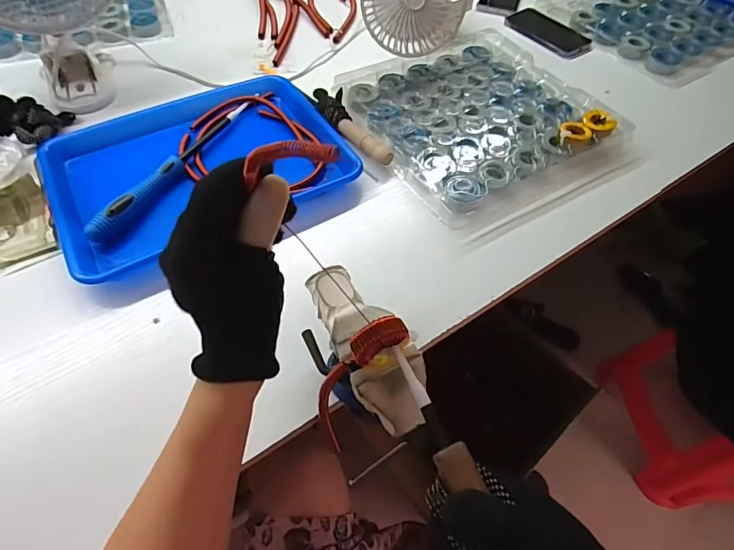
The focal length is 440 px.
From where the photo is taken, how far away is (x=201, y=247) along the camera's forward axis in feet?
0.850

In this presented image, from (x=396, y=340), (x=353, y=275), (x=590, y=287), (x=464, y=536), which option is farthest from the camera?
(x=590, y=287)

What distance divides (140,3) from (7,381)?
71.1 cm

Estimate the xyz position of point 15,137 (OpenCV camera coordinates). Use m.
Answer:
(-0.451, -0.177, 0.563)

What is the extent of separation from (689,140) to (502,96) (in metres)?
0.311

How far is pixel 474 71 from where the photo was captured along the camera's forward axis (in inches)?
26.20

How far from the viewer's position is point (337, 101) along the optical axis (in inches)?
23.48

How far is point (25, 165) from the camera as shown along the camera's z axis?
0.549m

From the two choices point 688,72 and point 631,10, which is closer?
point 688,72

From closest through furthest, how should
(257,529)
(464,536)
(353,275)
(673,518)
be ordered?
1. (464,536)
2. (257,529)
3. (353,275)
4. (673,518)

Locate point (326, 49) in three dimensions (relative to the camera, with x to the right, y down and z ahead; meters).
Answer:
(-0.067, -0.381, 0.736)

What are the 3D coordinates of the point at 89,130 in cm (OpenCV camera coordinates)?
(-36.2, -19.0, 57.4)

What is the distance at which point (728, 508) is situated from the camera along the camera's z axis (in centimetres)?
99.9

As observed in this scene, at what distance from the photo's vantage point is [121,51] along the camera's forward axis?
70.1 cm

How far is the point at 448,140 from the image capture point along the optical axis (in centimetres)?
56.9

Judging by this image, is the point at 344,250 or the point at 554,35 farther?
the point at 554,35

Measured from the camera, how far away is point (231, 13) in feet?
2.693

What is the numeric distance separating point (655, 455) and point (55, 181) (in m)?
1.266

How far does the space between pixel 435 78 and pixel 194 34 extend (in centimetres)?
44.2

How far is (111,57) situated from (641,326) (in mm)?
1382

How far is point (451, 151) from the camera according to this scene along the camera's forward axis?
55.9 cm

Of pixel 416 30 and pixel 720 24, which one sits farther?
pixel 720 24

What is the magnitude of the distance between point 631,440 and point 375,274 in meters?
0.914
